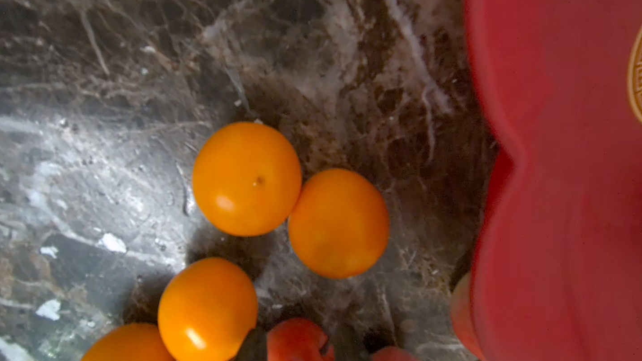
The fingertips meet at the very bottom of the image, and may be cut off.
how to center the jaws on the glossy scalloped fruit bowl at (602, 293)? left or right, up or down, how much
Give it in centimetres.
Right 11.1 centimetres, then up 0.1 centimetres
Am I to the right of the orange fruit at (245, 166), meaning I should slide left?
Yes
